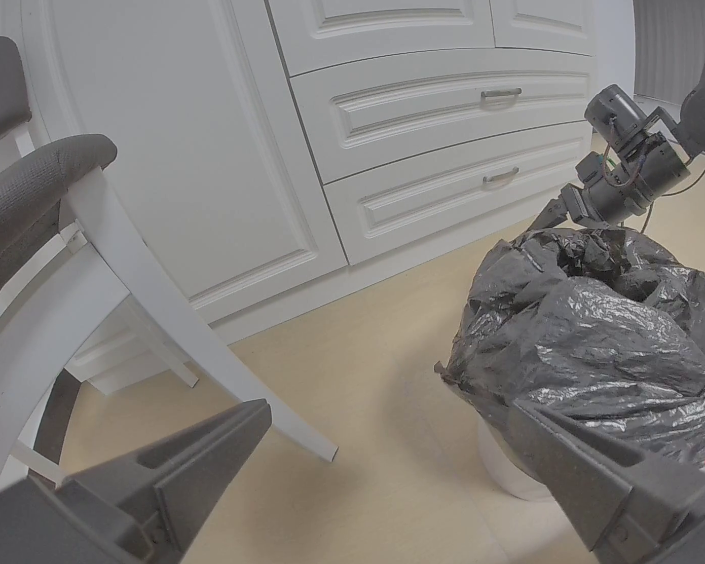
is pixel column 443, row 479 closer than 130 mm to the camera No
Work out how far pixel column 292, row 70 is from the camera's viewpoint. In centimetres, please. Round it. Around 32 cm
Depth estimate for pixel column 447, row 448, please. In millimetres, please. Around 310 mm
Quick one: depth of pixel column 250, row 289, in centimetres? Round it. Around 52 cm
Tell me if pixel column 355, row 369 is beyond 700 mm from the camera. No
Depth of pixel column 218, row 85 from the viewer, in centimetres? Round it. Around 31 cm
